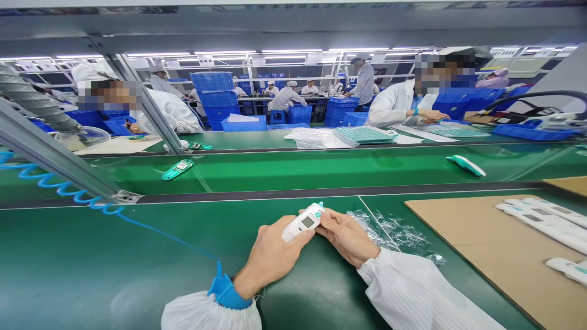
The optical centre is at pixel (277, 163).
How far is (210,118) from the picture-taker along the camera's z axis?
8.487 feet

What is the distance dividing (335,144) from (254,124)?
43.93 inches

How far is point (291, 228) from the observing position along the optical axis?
0.255m

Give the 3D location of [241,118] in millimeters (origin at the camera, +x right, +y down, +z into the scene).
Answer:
(-488, -817, 1925)

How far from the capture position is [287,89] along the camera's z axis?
2.667 m

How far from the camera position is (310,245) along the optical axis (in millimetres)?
284

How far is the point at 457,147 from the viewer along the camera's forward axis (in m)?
1.061

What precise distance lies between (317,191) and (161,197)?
46.2 centimetres

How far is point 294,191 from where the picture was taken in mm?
416

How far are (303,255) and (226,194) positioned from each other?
27.1 cm

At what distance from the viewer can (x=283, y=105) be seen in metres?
2.923

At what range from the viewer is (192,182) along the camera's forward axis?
814 mm

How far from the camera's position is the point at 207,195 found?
418 millimetres

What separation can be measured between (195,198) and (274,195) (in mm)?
227

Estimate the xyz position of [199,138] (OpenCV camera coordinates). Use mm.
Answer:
(-530, -234, 973)

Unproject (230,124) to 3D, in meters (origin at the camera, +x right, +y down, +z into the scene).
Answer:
(-0.540, -0.617, 1.649)

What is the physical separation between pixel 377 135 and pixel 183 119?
1107 mm
